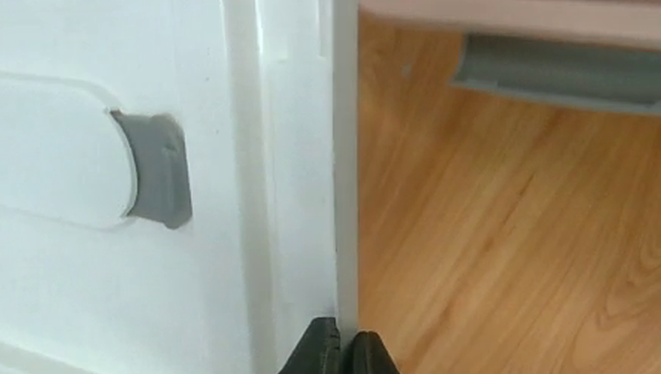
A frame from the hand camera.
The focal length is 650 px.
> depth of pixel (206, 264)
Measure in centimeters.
17.0 cm or so.
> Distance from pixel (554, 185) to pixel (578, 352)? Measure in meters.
About 0.101 m apart.
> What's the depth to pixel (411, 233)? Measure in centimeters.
About 42.5 cm from the camera.
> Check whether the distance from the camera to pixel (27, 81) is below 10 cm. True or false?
False
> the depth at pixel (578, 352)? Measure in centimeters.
37.4 cm.
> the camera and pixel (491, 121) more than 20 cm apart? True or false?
True
